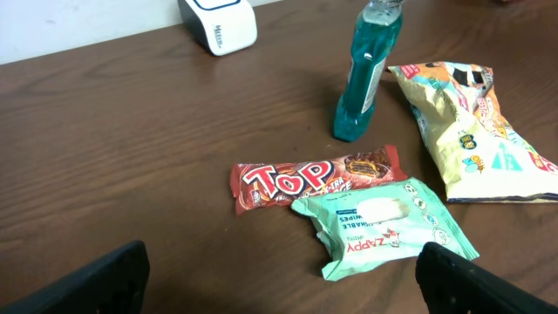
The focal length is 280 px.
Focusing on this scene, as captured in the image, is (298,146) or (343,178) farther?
(298,146)

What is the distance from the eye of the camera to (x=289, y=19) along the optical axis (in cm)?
54.7

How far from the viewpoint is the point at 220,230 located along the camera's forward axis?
0.248m

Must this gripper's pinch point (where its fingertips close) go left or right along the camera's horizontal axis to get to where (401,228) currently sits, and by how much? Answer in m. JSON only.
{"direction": "right", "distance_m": 0.094}

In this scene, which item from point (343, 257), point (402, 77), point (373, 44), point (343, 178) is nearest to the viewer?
point (343, 257)

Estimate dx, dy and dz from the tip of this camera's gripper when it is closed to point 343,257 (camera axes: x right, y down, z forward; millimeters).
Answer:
(45, 37, 104)

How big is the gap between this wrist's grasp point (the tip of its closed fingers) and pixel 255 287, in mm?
141

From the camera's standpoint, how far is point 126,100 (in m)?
0.367

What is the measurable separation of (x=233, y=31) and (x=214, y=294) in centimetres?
36.6

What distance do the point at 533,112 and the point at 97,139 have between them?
21.42 inches

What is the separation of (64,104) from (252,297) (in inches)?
13.52

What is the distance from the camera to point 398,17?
0.775 feet

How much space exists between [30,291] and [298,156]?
251mm

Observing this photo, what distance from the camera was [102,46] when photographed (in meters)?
0.460

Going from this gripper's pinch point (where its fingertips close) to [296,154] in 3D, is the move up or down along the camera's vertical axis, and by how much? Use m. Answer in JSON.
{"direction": "up", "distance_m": 0.037}

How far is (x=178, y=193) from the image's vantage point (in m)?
0.273

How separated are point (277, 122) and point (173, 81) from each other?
0.555ft

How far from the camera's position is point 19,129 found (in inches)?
12.87

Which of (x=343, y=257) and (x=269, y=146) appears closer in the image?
(x=343, y=257)

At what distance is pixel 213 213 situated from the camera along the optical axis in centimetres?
25.9

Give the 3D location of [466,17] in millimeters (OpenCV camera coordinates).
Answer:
(384, -290, 577)

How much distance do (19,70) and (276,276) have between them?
47.7 cm

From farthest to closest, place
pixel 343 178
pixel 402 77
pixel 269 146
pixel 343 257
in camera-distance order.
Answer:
pixel 402 77 > pixel 269 146 > pixel 343 178 > pixel 343 257

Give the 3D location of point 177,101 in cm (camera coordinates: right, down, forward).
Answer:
(-13.4, -7.3, 36.8)

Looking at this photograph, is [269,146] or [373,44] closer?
[373,44]

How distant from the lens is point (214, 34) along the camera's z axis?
0.416 metres

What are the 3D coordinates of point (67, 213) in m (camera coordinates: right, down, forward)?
(-0.194, 0.051, 0.255)
